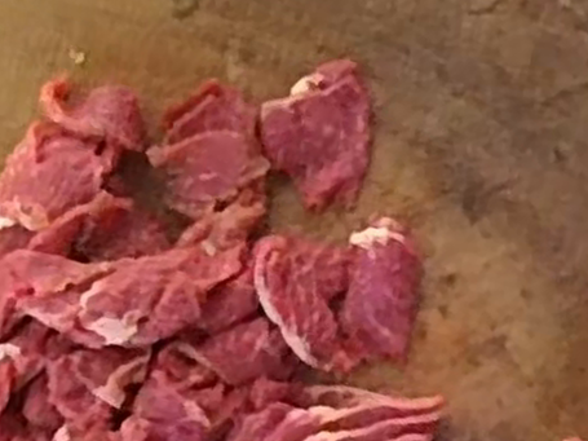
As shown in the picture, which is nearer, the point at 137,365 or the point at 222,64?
the point at 137,365

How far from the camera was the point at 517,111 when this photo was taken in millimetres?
348

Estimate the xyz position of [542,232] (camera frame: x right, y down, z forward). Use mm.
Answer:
(86, 4, 340)

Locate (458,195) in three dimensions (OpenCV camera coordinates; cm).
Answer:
(5.7, -0.9, 34.4)

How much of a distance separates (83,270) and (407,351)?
111 millimetres

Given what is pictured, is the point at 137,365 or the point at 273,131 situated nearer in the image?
the point at 137,365

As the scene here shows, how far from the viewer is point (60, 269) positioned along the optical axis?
0.304 metres

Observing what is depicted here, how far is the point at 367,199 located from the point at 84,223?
98 millimetres

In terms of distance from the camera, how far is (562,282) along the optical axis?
13.24 inches

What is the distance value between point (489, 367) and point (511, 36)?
0.388 ft

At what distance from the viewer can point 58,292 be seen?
0.301 meters

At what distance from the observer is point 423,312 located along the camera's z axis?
1.106ft

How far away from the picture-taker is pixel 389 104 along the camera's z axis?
0.354m

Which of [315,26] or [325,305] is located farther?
[315,26]

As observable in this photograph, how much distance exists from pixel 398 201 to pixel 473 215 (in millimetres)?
26

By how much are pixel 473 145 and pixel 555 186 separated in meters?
0.032

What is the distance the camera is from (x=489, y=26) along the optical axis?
0.355 meters

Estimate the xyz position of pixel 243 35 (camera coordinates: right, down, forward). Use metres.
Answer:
(-0.018, -0.068, 0.357)

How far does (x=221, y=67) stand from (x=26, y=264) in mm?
103

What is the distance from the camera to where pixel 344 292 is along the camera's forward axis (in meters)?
0.334

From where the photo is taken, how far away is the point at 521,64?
1.149 ft
